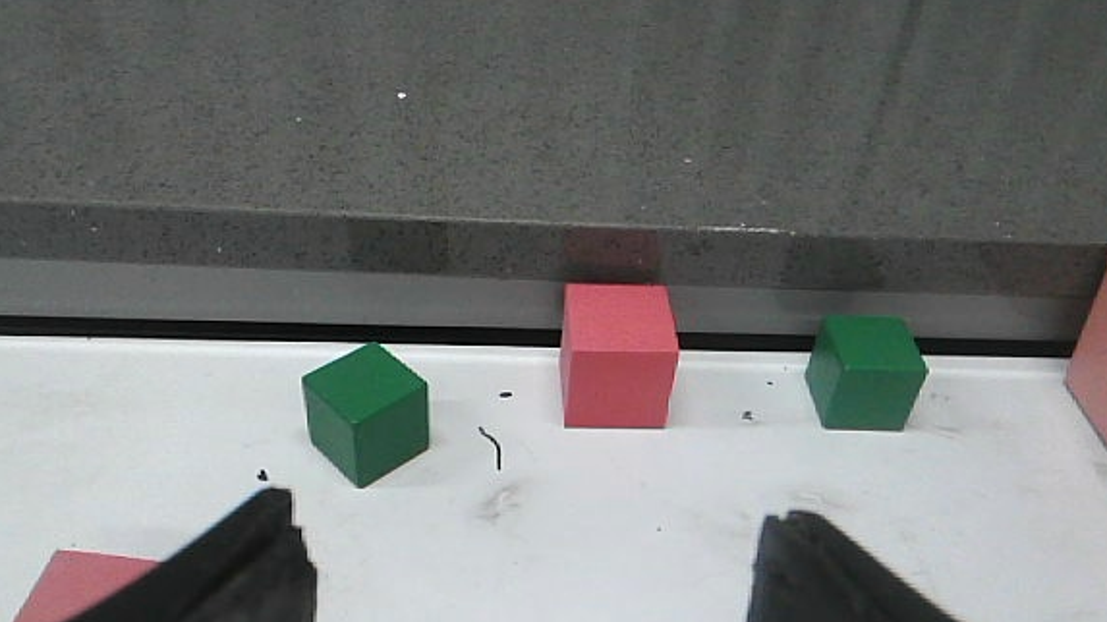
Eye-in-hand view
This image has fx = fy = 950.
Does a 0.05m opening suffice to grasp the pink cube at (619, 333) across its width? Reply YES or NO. NO
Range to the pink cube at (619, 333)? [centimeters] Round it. roughly 52cm
